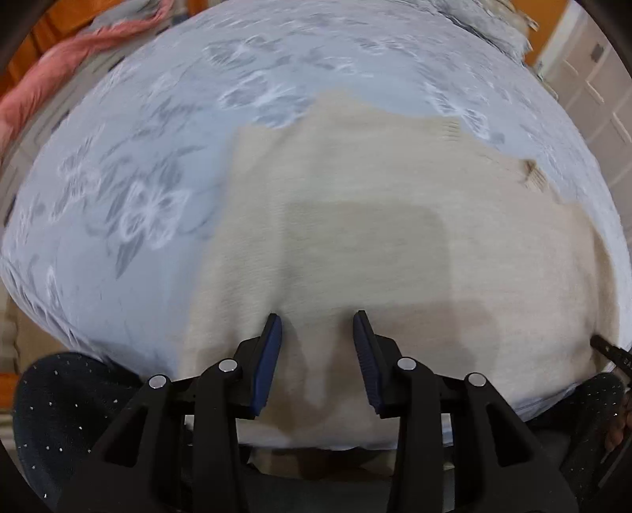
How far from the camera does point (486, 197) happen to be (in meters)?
0.18

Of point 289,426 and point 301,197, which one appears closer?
point 289,426

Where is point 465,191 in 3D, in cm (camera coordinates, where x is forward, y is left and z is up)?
(18.3, -13.5, 5.9)

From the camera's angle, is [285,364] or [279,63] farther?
[279,63]

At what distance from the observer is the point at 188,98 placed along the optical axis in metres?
0.21

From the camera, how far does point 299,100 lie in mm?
214

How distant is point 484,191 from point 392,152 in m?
0.10

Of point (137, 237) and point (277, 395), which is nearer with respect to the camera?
point (277, 395)

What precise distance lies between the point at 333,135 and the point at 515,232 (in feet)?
0.64

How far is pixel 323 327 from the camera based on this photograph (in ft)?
0.47

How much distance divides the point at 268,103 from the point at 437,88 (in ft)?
0.86

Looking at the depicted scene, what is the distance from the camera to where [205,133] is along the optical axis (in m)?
0.19

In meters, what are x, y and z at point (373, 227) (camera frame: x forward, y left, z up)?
(0.164, -0.040, 0.021)

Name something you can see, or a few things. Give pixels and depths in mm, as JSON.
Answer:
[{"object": "beige garment", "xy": [355, 220], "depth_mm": 165}, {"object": "floral sheet", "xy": [118, 166], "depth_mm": 170}]

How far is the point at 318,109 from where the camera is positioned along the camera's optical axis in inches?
8.04

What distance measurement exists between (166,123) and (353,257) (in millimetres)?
231

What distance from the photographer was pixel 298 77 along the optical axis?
9.14 inches

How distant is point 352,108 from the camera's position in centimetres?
20.4
